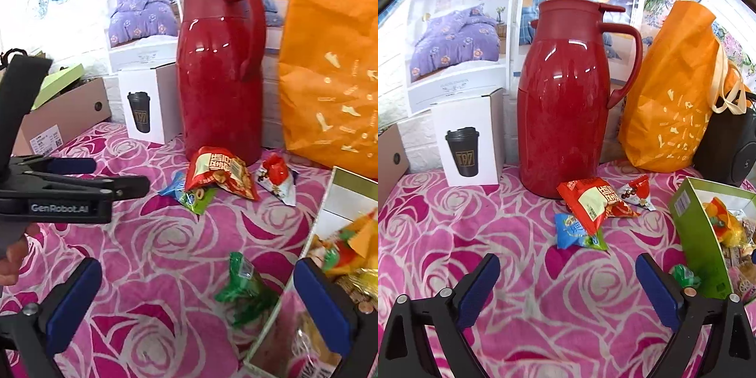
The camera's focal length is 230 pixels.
distance camera the blue-green packet at pixel 193,196
Roughly 0.282 meters from the viewpoint.
Does the green packet at pixel 243,290 lie farther from the camera than the small red-and-white packet at pixel 275,176? (yes/no)
no
What is the distance between the spot at 272,106 and the red packet at pixel 221,174, measured point to point?
0.200 meters
So how far away from us is the red packet at pixel 221,174 in this picture?
It's roughly 0.277 meters from the lens.
The spot at 178,233 vs the spot at 272,106: is the first one farther from the camera? (yes/no)
no
Please compute the straight-line distance between the small red-and-white packet at pixel 275,176 and the green packet at pixel 243,290.
Somewhere around 0.150 meters.
